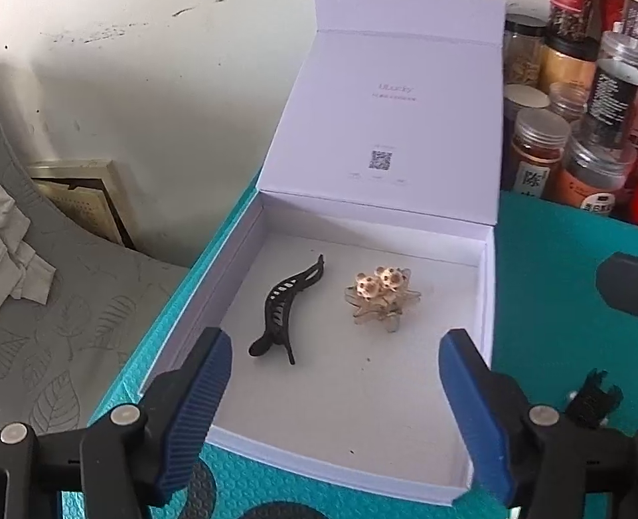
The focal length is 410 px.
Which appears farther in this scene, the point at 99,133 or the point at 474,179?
the point at 99,133

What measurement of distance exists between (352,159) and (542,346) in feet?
0.821

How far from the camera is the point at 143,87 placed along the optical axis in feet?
2.023

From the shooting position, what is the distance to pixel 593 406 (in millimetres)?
253

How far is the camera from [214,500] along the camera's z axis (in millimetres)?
262

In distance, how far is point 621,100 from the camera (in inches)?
11.63

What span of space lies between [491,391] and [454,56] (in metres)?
0.420

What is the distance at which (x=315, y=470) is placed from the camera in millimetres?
247

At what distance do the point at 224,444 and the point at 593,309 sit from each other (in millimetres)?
349

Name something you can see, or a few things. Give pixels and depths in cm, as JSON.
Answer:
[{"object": "beige flower clip", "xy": [378, 298], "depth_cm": 33.4}, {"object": "black clip", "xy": [285, 309], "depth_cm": 35.2}]

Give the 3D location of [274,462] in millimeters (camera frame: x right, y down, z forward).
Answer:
(-32, 144, 265)

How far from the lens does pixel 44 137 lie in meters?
0.740

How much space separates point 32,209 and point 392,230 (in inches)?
28.71

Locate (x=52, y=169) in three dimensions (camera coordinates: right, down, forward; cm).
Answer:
(-62.3, -19.4, 79.0)

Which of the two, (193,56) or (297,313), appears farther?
(193,56)

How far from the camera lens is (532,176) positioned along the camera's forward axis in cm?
38.2

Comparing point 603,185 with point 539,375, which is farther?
point 603,185

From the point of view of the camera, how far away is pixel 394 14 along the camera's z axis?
1.348ft
